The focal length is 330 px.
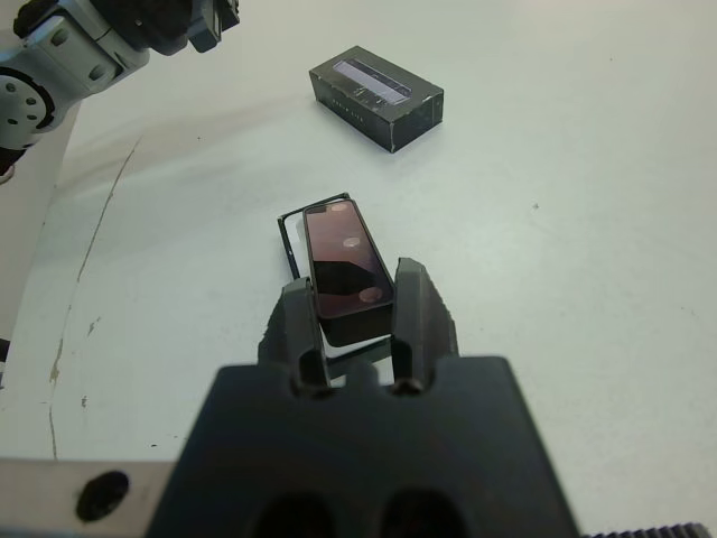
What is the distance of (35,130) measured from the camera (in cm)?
20.0

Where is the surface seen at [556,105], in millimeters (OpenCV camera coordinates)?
(148, -145, 264)

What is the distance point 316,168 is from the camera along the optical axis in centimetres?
25.8

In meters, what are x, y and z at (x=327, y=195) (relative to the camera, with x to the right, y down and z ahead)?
(-0.031, -0.067, 0.242)

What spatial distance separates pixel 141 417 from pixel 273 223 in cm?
13.9

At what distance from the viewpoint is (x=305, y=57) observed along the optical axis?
346mm

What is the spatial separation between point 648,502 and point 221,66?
48.3cm

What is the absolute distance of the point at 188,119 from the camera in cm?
31.2

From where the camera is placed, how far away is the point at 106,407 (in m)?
0.182

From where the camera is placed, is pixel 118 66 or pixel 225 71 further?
pixel 225 71

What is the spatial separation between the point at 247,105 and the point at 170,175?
0.100 meters

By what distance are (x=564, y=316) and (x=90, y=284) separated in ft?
0.987

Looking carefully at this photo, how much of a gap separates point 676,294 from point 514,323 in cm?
8.8

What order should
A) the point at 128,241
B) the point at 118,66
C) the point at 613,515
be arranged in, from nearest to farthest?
the point at 613,515 < the point at 118,66 < the point at 128,241

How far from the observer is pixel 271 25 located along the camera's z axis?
1.301ft

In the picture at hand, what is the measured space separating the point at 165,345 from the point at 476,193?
0.720 feet

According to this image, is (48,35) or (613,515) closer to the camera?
(613,515)

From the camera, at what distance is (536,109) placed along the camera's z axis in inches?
10.39

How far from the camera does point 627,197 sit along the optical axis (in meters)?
0.210

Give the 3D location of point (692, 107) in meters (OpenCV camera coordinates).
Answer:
(0.248, -0.139, 0.246)

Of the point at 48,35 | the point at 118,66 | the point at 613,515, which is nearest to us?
the point at 613,515

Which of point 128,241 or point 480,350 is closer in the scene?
point 480,350

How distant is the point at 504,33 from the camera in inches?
12.97
